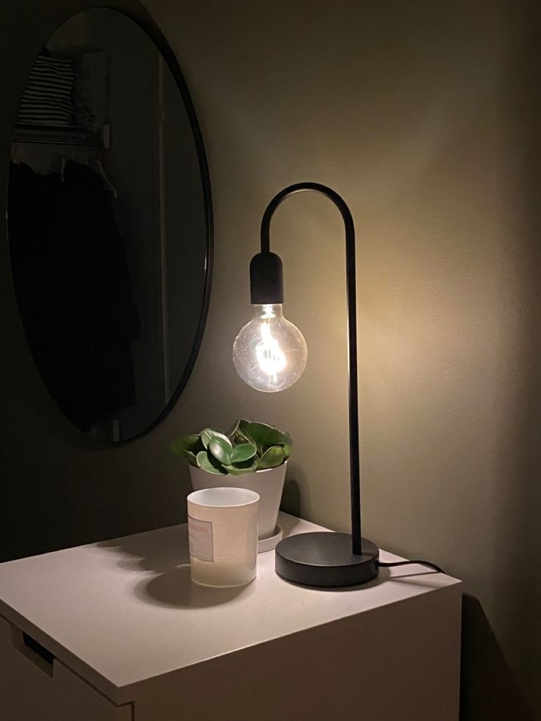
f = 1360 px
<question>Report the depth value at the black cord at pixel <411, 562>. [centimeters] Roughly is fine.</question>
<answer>159 centimetres</answer>
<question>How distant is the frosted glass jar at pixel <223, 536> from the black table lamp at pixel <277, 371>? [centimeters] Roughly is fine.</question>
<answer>20 centimetres</answer>
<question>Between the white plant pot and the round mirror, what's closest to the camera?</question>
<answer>the white plant pot</answer>
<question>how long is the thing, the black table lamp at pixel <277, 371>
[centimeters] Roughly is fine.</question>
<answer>45 centimetres</answer>
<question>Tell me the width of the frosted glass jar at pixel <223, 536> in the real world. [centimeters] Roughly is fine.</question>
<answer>8 centimetres</answer>
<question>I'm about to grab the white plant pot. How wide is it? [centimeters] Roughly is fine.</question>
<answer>12 centimetres</answer>
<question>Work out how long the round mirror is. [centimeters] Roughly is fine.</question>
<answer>68 centimetres</answer>
